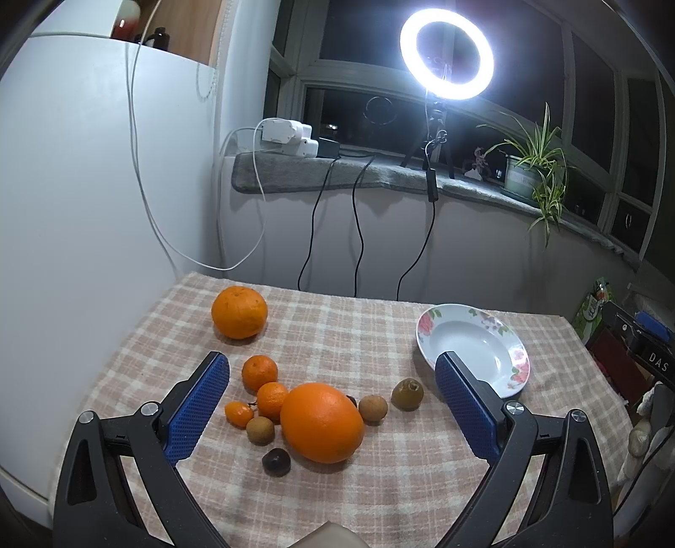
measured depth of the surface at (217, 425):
205mm
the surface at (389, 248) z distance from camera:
572mm
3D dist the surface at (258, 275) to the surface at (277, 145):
315mm
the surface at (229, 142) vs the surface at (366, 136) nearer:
The surface at (229, 142)
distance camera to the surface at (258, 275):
624mm
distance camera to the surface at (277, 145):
512mm
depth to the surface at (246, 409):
213mm
